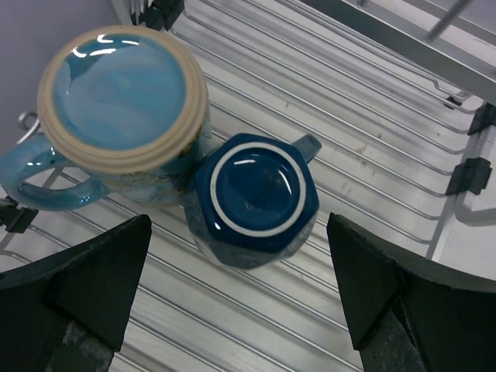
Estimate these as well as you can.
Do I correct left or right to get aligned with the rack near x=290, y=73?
Right
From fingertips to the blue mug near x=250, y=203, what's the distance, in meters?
0.019 m
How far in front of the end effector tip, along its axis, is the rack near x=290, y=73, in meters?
0.241 m
